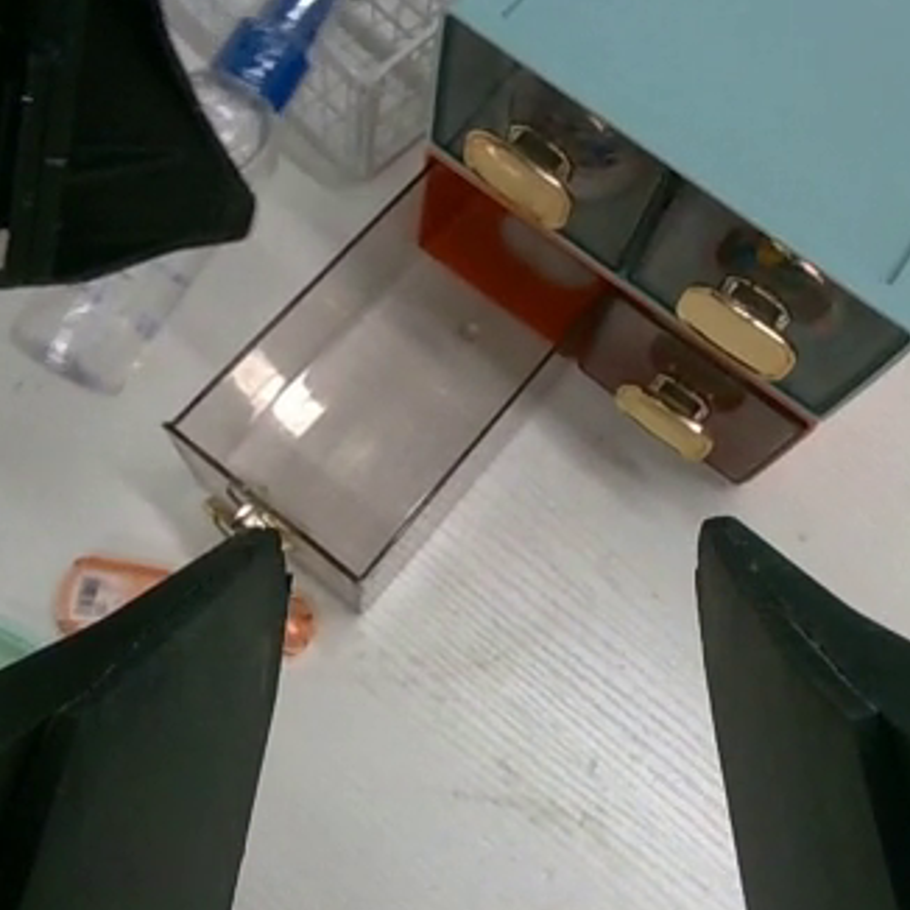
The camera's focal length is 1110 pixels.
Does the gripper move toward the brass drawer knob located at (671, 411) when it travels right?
yes
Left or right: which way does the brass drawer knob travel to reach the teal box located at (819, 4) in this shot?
right
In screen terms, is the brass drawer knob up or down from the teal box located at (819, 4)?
down
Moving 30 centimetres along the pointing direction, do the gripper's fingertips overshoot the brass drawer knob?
yes
